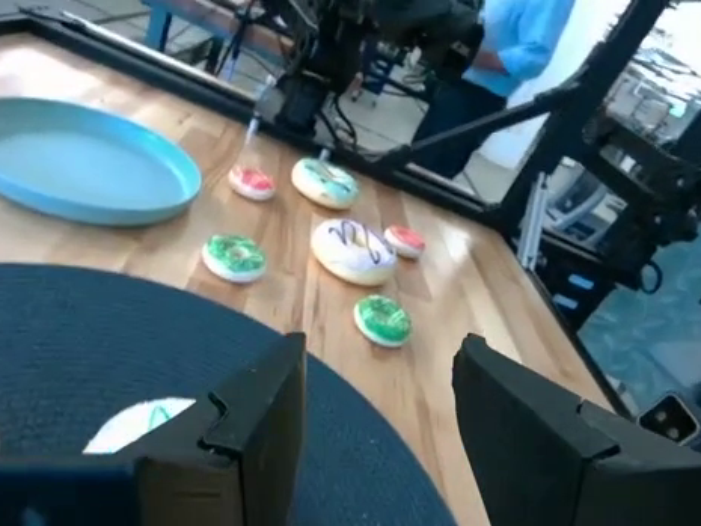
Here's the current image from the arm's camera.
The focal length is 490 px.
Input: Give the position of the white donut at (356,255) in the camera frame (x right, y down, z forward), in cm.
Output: (1.1, -1.8, 44.4)
